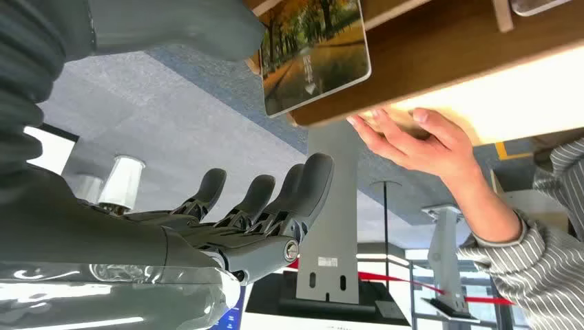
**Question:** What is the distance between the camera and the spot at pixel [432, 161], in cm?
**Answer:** About 38.4 cm from the camera.

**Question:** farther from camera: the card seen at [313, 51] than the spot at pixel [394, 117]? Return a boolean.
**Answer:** False

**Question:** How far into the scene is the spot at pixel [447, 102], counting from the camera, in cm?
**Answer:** Roughly 33.4 cm from the viewpoint.

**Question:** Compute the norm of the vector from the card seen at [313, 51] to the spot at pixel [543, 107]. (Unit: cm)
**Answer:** It's about 33.1 cm.

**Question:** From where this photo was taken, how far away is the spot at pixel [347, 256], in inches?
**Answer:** Estimated at 41.3 in.

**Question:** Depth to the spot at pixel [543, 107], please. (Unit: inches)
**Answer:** 12.7 in, roughly.

